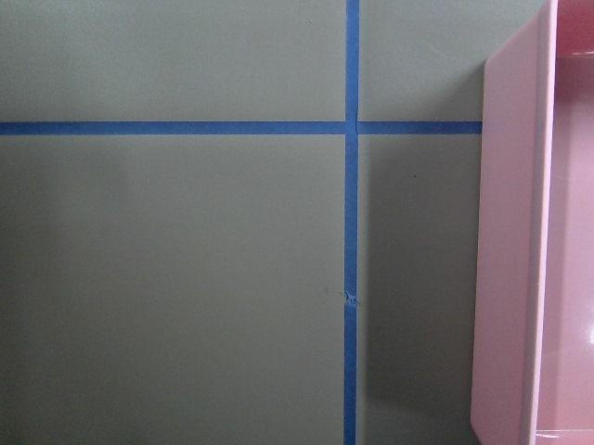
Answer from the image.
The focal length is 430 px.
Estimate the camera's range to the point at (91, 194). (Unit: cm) 34.0 cm.
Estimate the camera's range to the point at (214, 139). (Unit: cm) 33.7 cm.
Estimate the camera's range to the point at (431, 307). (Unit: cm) 35.1 cm.
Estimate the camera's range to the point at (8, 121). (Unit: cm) 33.5 cm.
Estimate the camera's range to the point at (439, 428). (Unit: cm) 36.0 cm.
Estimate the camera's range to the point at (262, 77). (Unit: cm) 33.4 cm.
